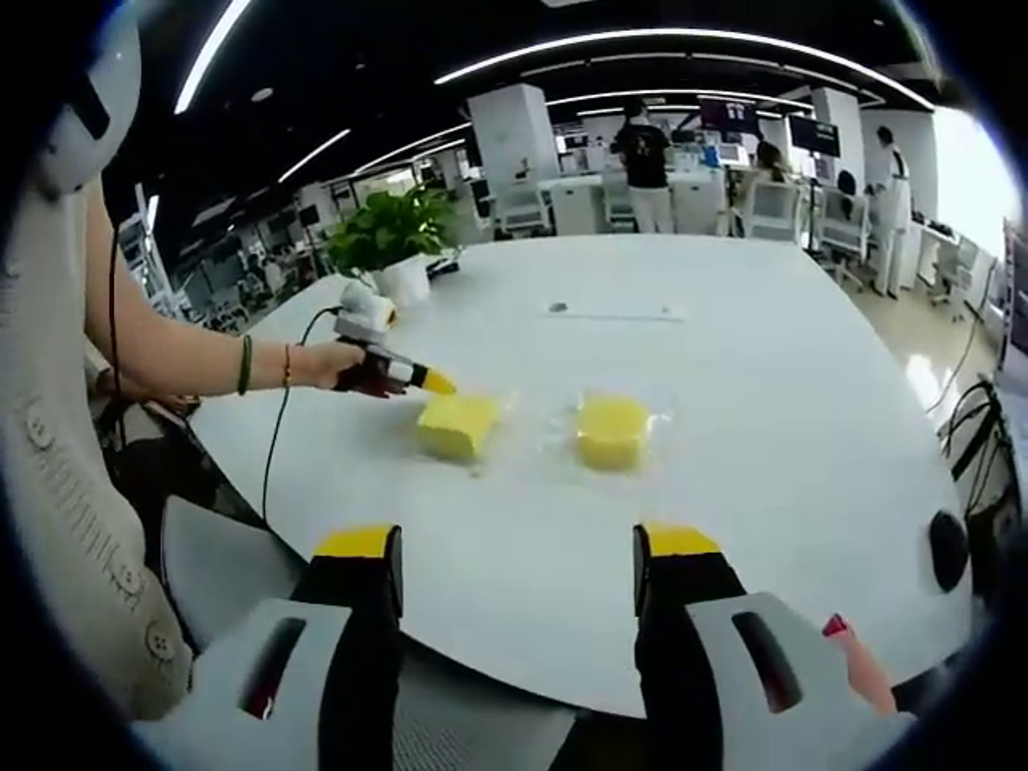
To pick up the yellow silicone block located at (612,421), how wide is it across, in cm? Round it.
7 centimetres

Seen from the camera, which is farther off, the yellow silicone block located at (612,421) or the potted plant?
the potted plant

